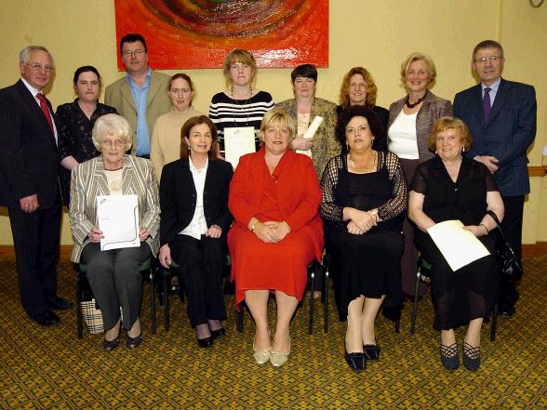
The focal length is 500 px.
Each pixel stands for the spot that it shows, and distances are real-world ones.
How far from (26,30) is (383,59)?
11.7 feet

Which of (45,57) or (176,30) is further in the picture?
(176,30)

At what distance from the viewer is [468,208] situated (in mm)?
3281

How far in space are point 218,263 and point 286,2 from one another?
2.76 metres

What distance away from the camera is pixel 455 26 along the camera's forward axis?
486cm

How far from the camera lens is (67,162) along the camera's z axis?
3.75 m

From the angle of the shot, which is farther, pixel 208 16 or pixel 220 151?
pixel 208 16

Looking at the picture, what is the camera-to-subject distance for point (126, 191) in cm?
343

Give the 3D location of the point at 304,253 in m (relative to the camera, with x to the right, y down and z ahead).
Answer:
(0.20, 0.31, 3.23)

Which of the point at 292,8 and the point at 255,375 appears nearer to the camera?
the point at 255,375

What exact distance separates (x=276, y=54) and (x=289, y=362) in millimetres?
2997

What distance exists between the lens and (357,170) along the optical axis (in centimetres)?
341

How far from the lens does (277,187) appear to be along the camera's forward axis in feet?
11.1

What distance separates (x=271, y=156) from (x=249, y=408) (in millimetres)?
1644

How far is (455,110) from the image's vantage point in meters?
3.93

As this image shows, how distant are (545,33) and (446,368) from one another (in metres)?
3.53

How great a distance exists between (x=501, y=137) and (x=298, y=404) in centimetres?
242

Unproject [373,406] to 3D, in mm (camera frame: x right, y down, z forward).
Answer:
(538, 1087, 2677)

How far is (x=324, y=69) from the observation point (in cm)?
494

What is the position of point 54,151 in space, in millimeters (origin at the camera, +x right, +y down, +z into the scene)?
(-1641, -404, 3692)

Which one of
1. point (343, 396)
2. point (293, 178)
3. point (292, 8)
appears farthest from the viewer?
point (292, 8)

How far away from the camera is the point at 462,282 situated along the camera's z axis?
3.13 metres

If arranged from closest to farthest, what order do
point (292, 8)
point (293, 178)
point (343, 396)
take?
point (343, 396)
point (293, 178)
point (292, 8)
